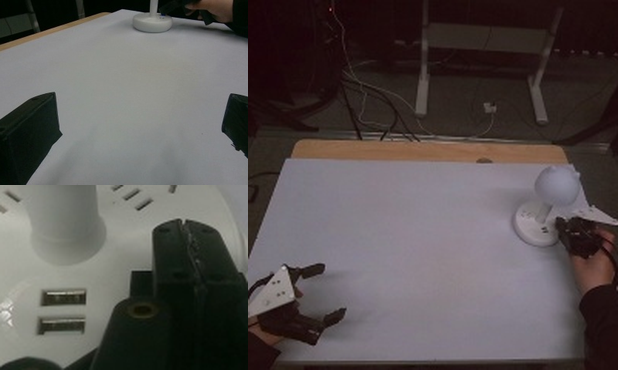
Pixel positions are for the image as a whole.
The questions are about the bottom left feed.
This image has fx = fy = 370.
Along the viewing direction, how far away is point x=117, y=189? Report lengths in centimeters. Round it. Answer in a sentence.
The z-distance from the camera to point x=117, y=189 is 13 centimetres.
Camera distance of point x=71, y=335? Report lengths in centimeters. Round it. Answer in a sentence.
The camera's distance to point x=71, y=335 comes out to 11 centimetres.
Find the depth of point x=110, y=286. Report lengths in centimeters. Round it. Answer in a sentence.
The z-distance from the camera to point x=110, y=286 is 11 centimetres.
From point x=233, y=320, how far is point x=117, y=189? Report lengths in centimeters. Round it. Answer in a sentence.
Measured in 3D, the distance from point x=233, y=320 to point x=117, y=189 is 8 centimetres.
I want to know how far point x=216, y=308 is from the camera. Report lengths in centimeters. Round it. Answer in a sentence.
From the viewpoint of this photo, point x=216, y=308 is 8 centimetres away.
